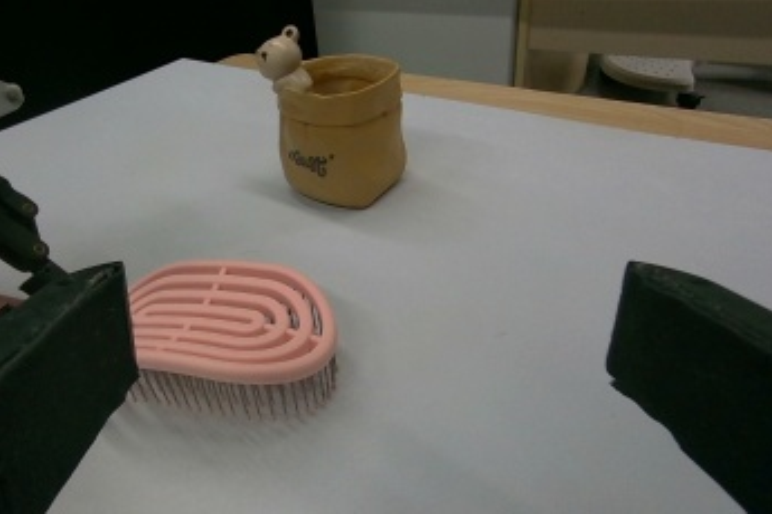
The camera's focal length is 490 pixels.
If the image is covered over from the bottom upward, is the tan cup hidden before the pink hairbrush?
A. yes
B. no
Answer: B
In normalised coordinates running from -1 at the left edge to +1 at the right edge, is the pink hairbrush's horizontal coordinate negative or positive?
A. negative
B. positive
Answer: A
Of left or right, which half of the picture contains the pink hairbrush?
A. left
B. right
Answer: A
